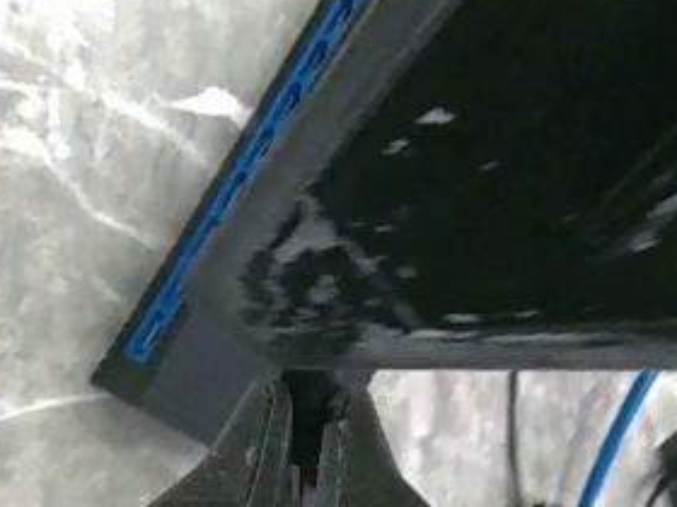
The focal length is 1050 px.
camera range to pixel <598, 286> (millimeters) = 80
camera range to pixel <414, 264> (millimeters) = 84
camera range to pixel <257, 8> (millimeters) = 295
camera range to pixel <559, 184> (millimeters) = 76
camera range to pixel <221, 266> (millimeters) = 95
